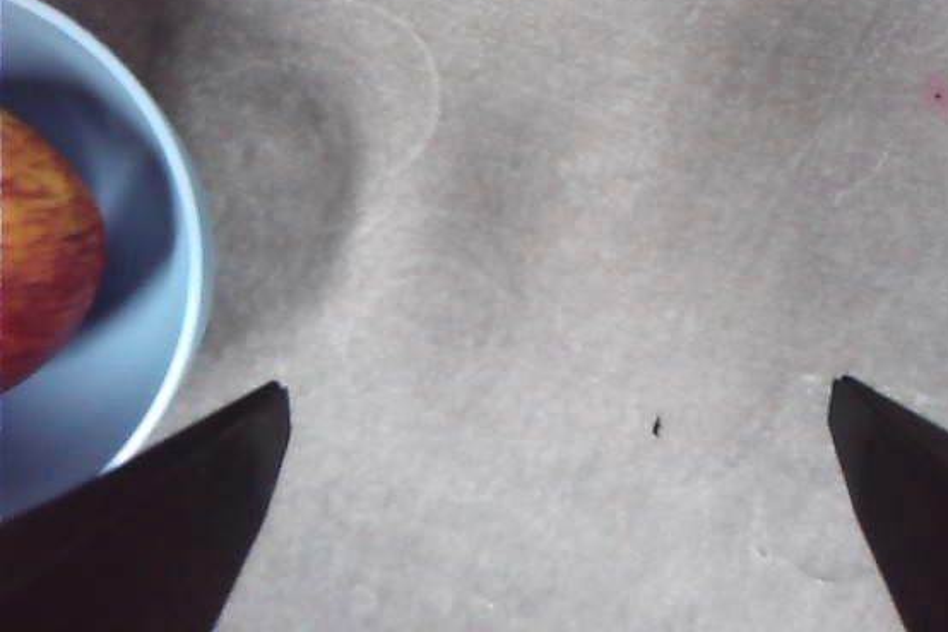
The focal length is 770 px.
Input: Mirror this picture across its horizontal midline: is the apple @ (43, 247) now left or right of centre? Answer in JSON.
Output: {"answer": "left"}
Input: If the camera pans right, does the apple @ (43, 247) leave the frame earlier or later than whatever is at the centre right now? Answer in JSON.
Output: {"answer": "earlier"}
